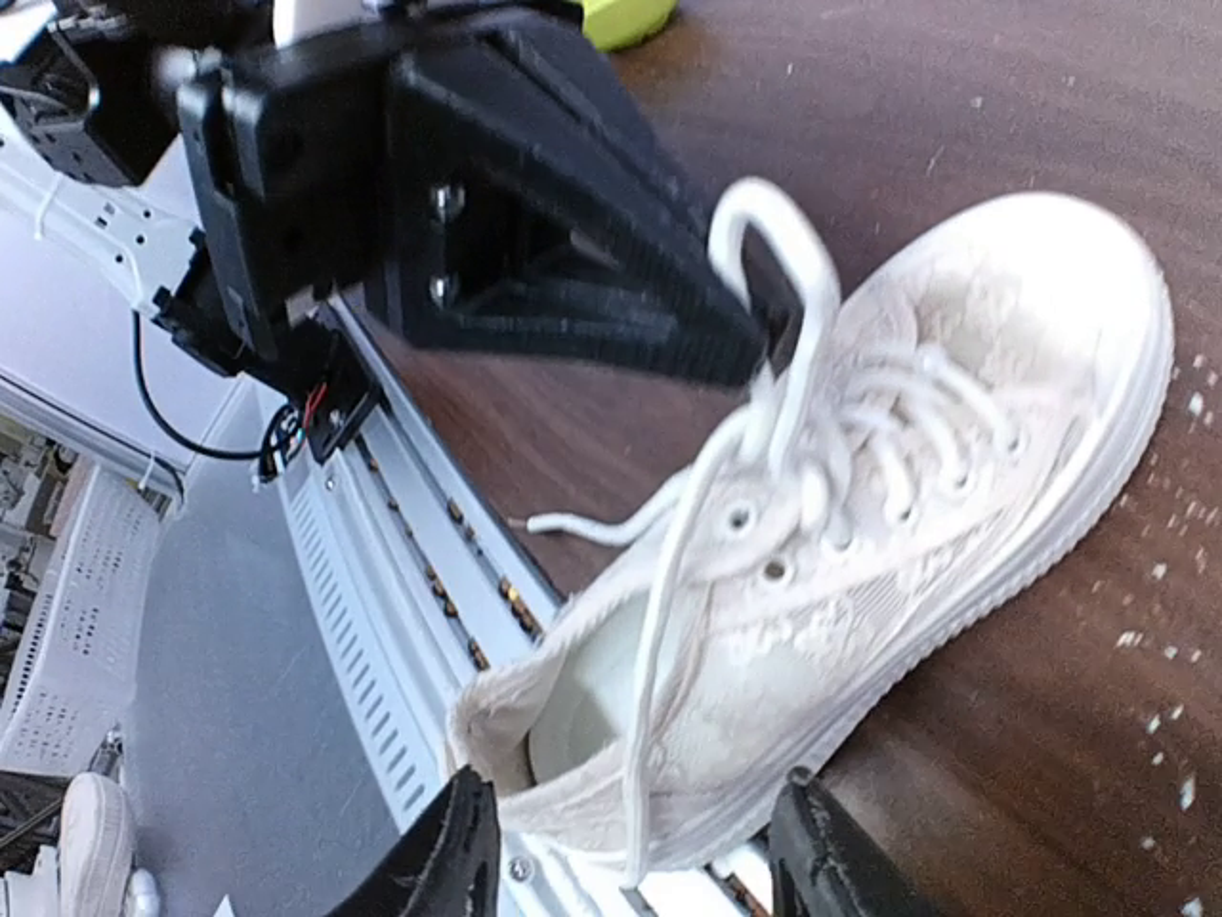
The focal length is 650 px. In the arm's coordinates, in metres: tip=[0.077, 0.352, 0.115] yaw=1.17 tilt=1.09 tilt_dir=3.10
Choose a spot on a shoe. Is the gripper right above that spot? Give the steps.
Shoe: at (951, 425)
Spot straight below the gripper: (831, 796)
Offset right in the image ≈ 0.059 m
Offset up in the image ≈ 0.075 m
Image right, in the arm's axes = (cos(yaw), sin(yaw)) = (cos(1.17), sin(1.17)) = (0.390, 0.921)
Image up, in the arm's axes = (-sin(yaw), cos(yaw)) = (-0.921, 0.390)
Move = offset right × image right + offset up × image up = 0.059 × (0.390, 0.921) + 0.075 × (-0.921, 0.390) = (-0.046, 0.084) m
Target = tip + move = (0.077, 0.352) + (-0.046, 0.084) = (0.031, 0.436) m
Distance to move = √((-0.046)² + 0.084²) = 0.096 m
Lined up (within 0.02 m)? 0.096 ≥ 0.02, so no
